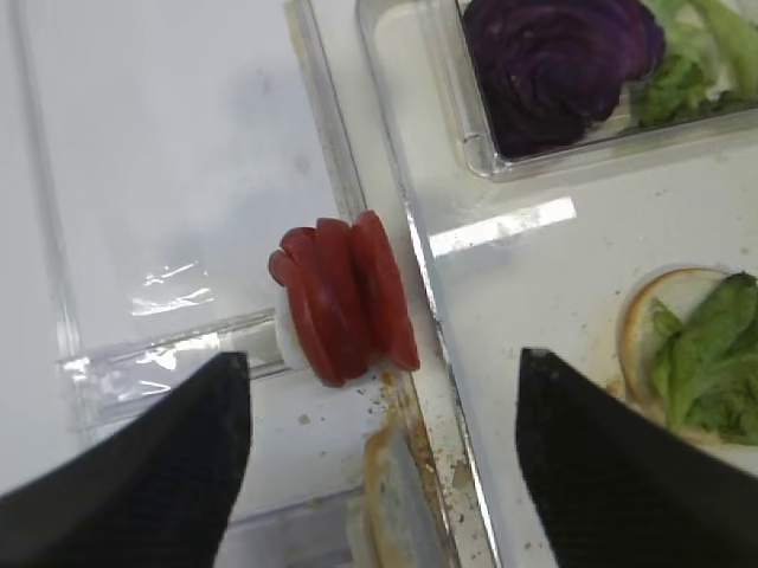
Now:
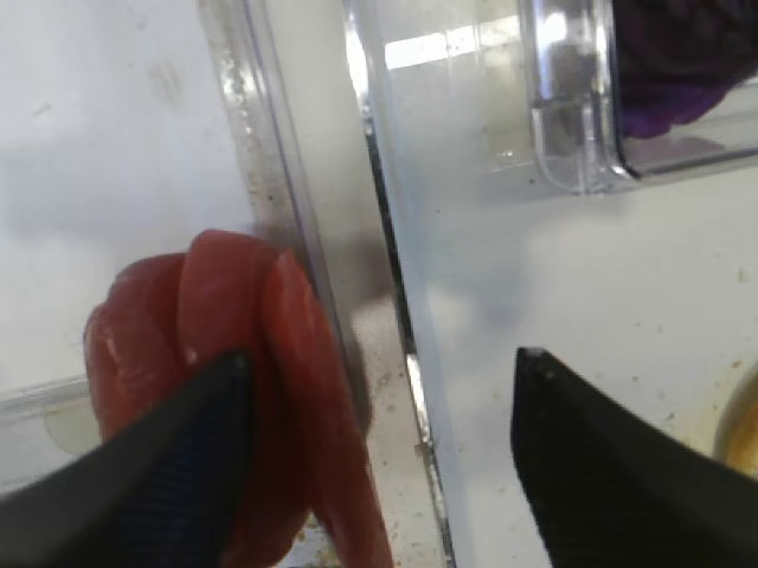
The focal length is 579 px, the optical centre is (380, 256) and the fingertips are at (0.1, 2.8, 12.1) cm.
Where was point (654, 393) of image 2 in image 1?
[570, 313]
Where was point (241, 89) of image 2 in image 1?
[335, 162]
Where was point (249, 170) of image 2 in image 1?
[339, 201]
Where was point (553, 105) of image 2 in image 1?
[471, 140]
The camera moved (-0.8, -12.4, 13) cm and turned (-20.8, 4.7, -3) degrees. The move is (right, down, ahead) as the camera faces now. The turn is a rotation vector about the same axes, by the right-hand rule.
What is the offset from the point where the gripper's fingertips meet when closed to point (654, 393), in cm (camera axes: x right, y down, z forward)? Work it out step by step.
Same point in image 1: (570, 313)
Lens distortion: small
Corrected for the turn = (570, 313) rotated by (20.8, -4.7, 3) degrees = (525, 109)
Disparity in y = 109 - 393 = -284 px
Pixels from centre = 109 - 256 = -147 px
Depth = (focal length * move down - pixels from centre * move ahead) / disparity = (579 * (-12.4) - (-147) * 13) / (-284) = (-7179.6 - (-1911)) / (-284) = -5268.6 / (-284) = 18.6 cm
Right of the camera = (x - centre x) * depth / focal length = (654 - 380) * 18.6 / 579 = 8.8 cm
Down from the camera = (y - centre y) * depth / focal length = (393 - 256) * 18.6 / 579 = 4.4 cm
From the fingertips = (right, down, depth) - fingertips = (8.8, 4.4, 18.6) - (0.1, 2.8, 12.1) = (8.7, 1.6, 6.5) cm
Between the fingers? no
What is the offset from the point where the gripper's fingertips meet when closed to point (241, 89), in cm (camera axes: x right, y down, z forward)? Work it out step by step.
Same point in image 1: (335, 162)
Lens distortion: small
Corrected for the turn = (335, 162) rotated by (20.8, -4.7, 3) degrees = (288, -85)
Disparity in y = -85 - 89 = -174 px
Pixels from centre = -85 - 256 = -341 px
Depth = (focal length * move down - pixels from centre * move ahead) / disparity = (579 * (-12.4) - (-341) * 13) / (-174) = (-7179.6 - (-4433)) / (-174) = -2746.6 / (-174) = 15.8 cm
Right of the camera = (x - centre x) * depth / focal length = (241 - 380) * 15.8 / 579 = -3.8 cm
Down from the camera = (y - centre y) * depth / focal length = (89 - 256) * 15.8 / 579 = -4.6 cm
From the fingertips = (right, down, depth) - fingertips = (-3.8, -4.6, 15.8) - (0.1, 2.8, 12.1) = (-3.9, -7.4, 3.7) cm
Between the fingers? no
